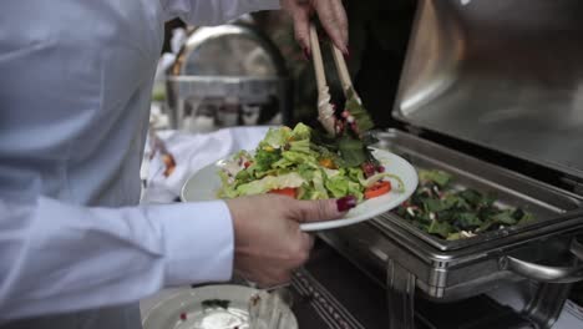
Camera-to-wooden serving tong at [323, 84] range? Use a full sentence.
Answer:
The wooden serving tong at [323, 84] has a depth from the camera of 0.961 metres.
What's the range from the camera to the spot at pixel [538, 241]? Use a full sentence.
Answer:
The spot at pixel [538, 241] lies at roughly 0.973 metres from the camera.
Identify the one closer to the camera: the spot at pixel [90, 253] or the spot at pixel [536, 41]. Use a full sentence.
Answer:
From the camera's viewpoint, the closer of the spot at pixel [90, 253] and the spot at pixel [536, 41] is the spot at pixel [90, 253].
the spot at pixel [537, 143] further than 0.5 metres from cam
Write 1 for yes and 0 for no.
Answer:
1
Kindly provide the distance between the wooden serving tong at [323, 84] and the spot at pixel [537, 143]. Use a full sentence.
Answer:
From the wooden serving tong at [323, 84] to the spot at pixel [537, 143] it is 0.474 metres.
